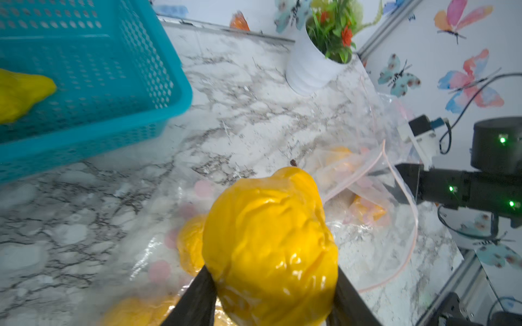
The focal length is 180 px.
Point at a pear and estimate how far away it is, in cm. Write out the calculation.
Pixel: (268, 239)
Endpoints: (208, 270), (333, 238)
Size in pixels = sqrt((333 - 208)**2 + (270 - 238)**2) = 129 px
Real size ~ 5.4 cm
Depth = focal length * real size / size in pixels = 180 * 5.4 / 129 = 7.5 cm
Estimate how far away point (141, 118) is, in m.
0.195
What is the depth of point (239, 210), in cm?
7.4
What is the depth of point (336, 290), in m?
0.075
